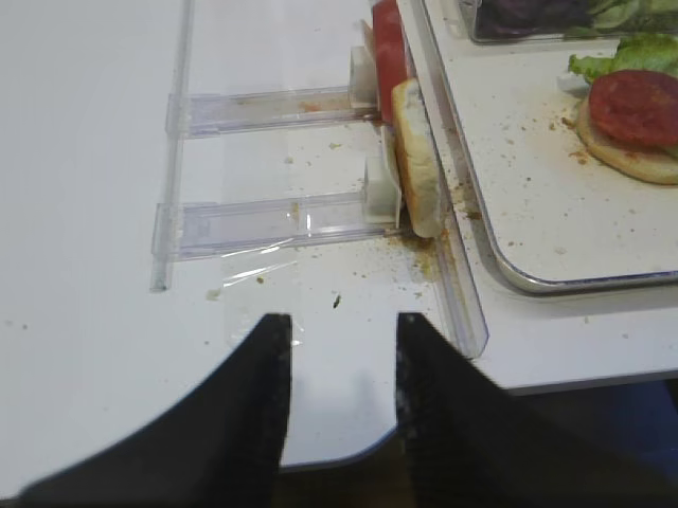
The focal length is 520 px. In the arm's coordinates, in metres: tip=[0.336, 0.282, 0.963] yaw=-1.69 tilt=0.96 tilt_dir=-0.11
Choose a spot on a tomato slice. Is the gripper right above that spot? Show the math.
Tomato slice: pixel (631, 103)
Going straight down, the gripper lands at: (343, 466)
Gap right in the picture ~ 0.187 m
Gap up in the picture ~ 0.209 m
Picture right, in the arm's axes = (cos(yaw), sin(yaw)) = (cos(-1.69), sin(-1.69)) = (-0.119, -0.993)
Picture up, in the arm's axes = (-sin(yaw), cos(yaw)) = (0.993, -0.119)
Move = gap right * picture right + gap up * picture up = 0.187 * (-0.119, -0.993) + 0.209 * (0.993, -0.119) = (0.185, -0.211) m
Target = tip + move = (0.336, 0.282) + (0.185, -0.211) = (0.521, 0.071) m
Distance to move = sqrt(0.185**2 + (-0.211)**2) = 0.281 m
Lined up (within 0.02 m)? 0.281 >= 0.02, so no
